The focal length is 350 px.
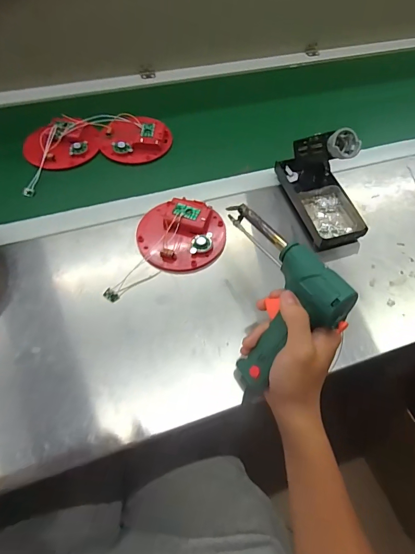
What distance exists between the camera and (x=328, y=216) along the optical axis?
19.72 inches

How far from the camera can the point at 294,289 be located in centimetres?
34.0

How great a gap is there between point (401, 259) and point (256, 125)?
23.63 inches

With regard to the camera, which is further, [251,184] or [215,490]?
[251,184]

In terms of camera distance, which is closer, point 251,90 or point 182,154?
point 251,90

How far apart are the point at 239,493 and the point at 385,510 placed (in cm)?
74.6

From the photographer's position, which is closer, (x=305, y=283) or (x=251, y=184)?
(x=305, y=283)

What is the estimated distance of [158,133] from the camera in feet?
1.969

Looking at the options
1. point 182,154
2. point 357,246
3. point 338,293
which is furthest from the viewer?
point 182,154

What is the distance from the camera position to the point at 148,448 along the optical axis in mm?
515

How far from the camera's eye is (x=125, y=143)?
59.3 centimetres

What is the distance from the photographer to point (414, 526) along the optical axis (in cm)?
88.4

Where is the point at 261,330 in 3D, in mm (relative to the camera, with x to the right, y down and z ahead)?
(58, 55, 361)

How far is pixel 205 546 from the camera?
0.408m

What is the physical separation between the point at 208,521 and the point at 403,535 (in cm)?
80.7

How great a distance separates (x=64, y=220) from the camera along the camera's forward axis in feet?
1.683

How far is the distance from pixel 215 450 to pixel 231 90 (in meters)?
0.798

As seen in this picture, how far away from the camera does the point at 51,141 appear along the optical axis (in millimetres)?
585

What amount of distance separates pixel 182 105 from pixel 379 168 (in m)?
0.521

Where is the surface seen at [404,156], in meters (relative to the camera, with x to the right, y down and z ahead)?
(0.350, -0.215, 0.583)

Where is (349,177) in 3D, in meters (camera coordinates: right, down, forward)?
(0.238, -0.167, 0.558)

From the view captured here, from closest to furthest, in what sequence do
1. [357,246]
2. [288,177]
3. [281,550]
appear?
[281,550]
[357,246]
[288,177]

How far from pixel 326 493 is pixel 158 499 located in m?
0.232
